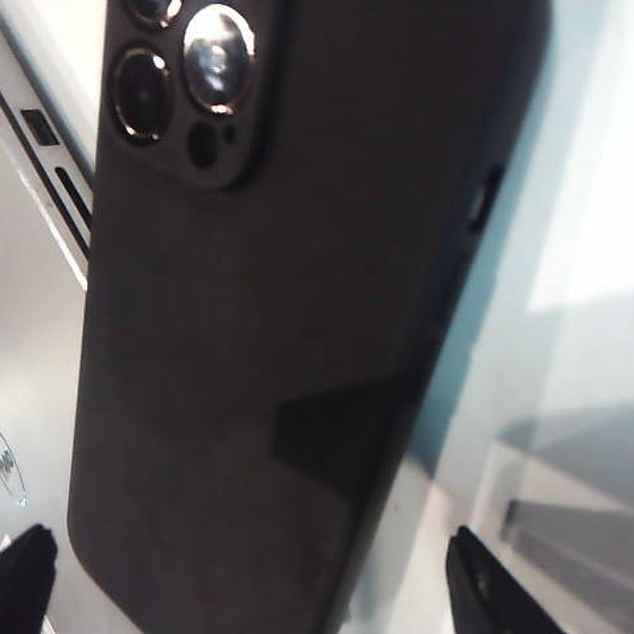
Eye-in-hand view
Operator: So how far away from us is the black phone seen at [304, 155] in this picture?
Robot: 0.096 m.
Operator: Relative to the gripper, how far over to the left or right is the black phone?
Robot: Right: 0.007 m.
